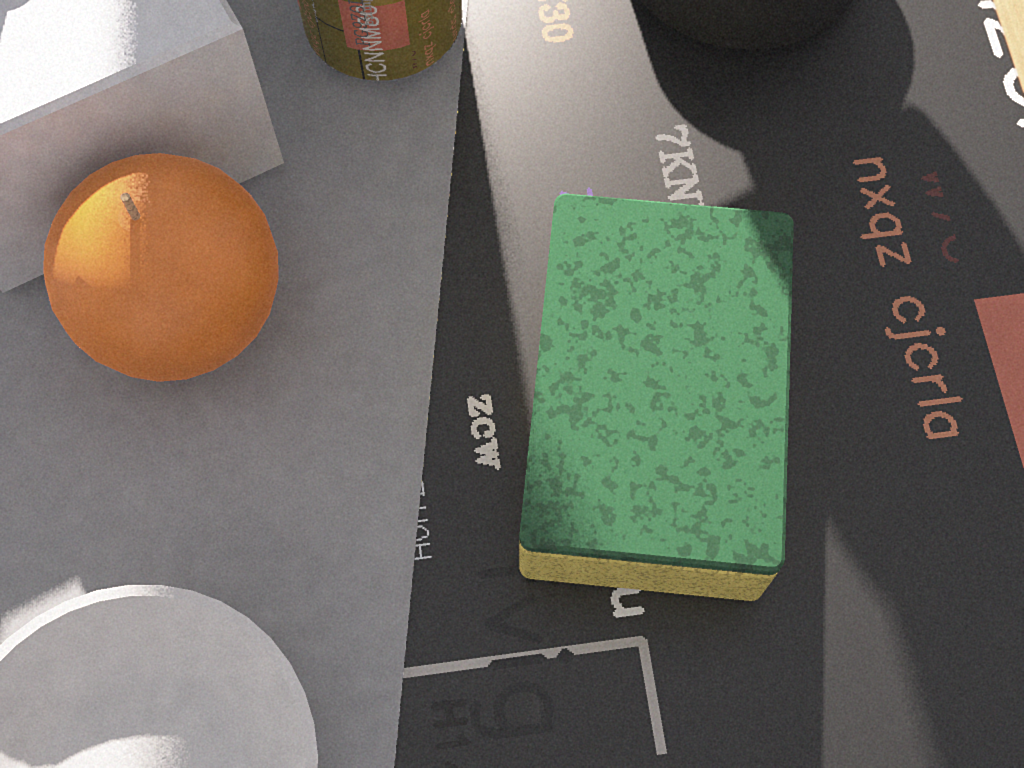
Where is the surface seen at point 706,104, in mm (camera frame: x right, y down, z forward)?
(64, -92, 435)

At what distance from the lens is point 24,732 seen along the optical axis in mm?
349

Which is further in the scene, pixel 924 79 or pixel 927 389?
pixel 924 79

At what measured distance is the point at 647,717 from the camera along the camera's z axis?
36.0 cm

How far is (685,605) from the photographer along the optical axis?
0.372 m

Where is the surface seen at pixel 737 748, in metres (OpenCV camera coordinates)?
(0.061, 0.098, 0.357)

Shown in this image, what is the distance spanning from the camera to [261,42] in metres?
0.444

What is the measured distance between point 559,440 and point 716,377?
46 millimetres

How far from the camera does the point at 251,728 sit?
0.353m

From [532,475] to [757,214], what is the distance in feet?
0.332

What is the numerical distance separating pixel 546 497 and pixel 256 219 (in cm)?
11.3

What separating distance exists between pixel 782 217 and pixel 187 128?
0.569 ft

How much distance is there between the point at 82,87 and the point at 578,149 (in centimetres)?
15.6

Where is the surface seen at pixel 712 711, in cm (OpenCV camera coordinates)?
(5.5, 8.9, 36.1)

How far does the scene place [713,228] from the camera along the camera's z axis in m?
0.376

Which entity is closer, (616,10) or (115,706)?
(115,706)

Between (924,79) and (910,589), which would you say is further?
(924,79)

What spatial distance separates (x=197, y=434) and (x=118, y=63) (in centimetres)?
10.8

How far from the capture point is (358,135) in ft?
1.410

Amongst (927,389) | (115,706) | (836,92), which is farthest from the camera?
(836,92)

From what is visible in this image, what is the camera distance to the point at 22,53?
35.5cm

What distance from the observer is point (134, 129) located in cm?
37.3

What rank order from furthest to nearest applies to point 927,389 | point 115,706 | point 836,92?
point 836,92, point 927,389, point 115,706
